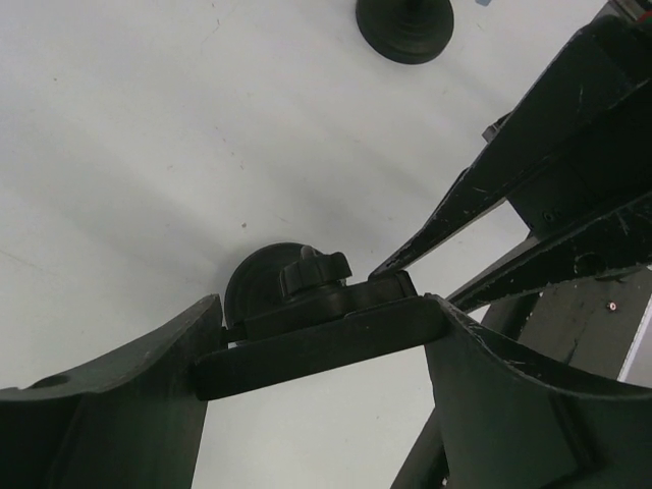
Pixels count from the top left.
**Question:** Find the depth of the phone near (316,346). Tell me briefly.
**Answer:** Depth: 11.3 centimeters.

**Question:** Depth to the surface at (260,79), please. Tell me briefly.
**Answer:** About 39.7 centimeters from the camera.

**Question:** Can you see whether the surface at (630,266) or the surface at (228,185) is farther from the camera? Answer in a sentence.
**Answer:** That's the surface at (228,185).

**Question:** Which lies at the greater depth: the surface at (471,362) or the surface at (496,103)? Answer in a sentence.
**Answer:** My answer is the surface at (496,103).

**Question:** how far apart the phone near (316,346) and the surface at (49,363)
Tell me briefly.
**Answer:** Looks like 31.1 centimeters.

**Question:** How far is the surface at (471,362) away from the surface at (630,266)? Answer in a sentence.
**Answer:** My estimate is 7.0 centimeters.

**Question:** Can you tell how far the surface at (238,79) is from the camera? Tell me briefly.
**Answer:** Roughly 39.3 centimeters from the viewpoint.

**Question:** Not the pixel distance, the real one: how far is the surface at (238,79) from the surface at (228,185)? Tell me briefly.
**Answer:** Around 11.3 centimeters.

